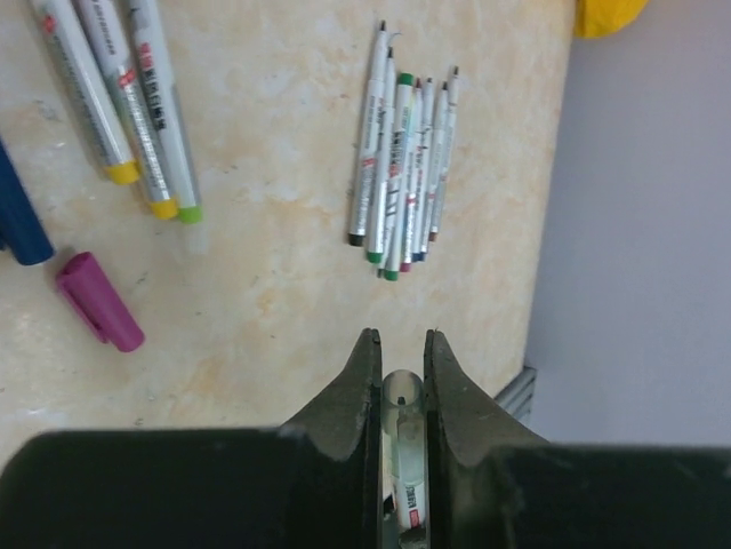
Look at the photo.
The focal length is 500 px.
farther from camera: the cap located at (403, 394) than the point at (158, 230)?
nope
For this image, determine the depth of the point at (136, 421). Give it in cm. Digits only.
21.8
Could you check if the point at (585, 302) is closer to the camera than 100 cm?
yep
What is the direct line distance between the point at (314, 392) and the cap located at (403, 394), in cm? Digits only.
20.8
